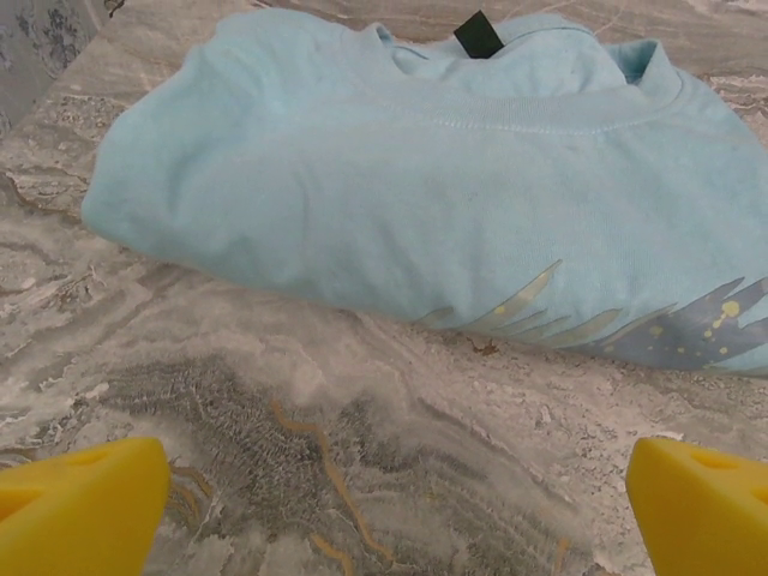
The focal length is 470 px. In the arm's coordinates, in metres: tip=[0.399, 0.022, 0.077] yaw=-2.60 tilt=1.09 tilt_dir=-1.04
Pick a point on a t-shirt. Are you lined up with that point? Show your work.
T-shirt: at (396, 180)
Spot straight below the gripper: (392, 524)
Gap right in the image ≈ 0.000 m
Gap up in the image ≈ 0.104 m
Image right, in the arm's axes = (cos(yaw), sin(yaw)) = (cos(-2.60), sin(-2.60)) = (-0.857, -0.516)
Image up, in the arm's axes = (-sin(yaw), cos(yaw)) = (0.516, -0.857)
Move = gap right × image right + gap up × image up = 0.000 × (-0.857, -0.516) + 0.104 × (0.516, -0.857) = (0.054, -0.089) m
Goal = tip + move = (0.399, 0.022) + (0.054, -0.089) = (0.453, -0.067) m
Length of the move = √(0.054² + (-0.089)²) = 0.104 m
Lined up (within 0.02 m)? 0.104 ≥ 0.02, so no
